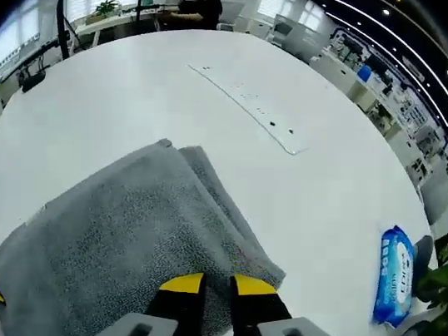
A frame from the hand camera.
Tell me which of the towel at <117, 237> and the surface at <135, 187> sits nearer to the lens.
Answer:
The towel at <117, 237>.
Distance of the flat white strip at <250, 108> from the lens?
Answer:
279 millimeters.
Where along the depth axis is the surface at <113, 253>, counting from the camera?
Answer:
101 millimeters.
